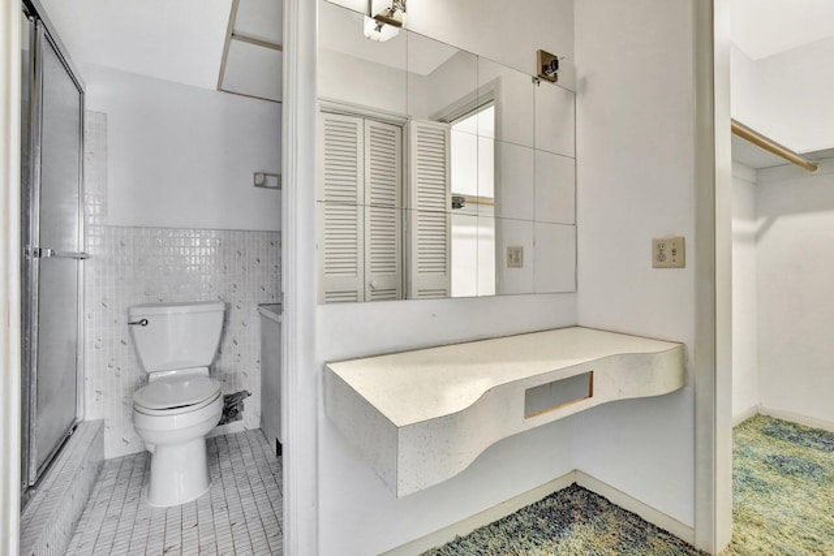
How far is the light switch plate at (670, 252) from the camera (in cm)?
141.0
